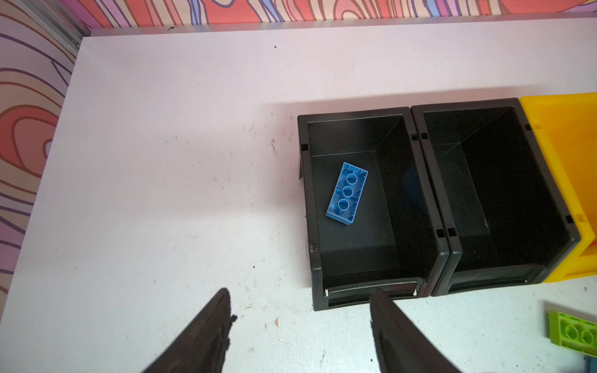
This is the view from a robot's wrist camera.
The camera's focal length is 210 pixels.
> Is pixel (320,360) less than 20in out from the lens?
yes
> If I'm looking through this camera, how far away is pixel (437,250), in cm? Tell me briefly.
The distance between the lens and pixel (437,250) is 18.1cm.
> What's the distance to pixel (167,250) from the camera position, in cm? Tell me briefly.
The camera is separated from pixel (167,250) by 25.3cm.
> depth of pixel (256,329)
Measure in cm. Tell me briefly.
Seen from the camera, pixel (256,329) lies at a depth of 23.1cm.
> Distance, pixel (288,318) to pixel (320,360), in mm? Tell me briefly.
The estimated distance from pixel (320,360) to pixel (288,318) is 51mm.
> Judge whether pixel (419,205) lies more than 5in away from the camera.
yes
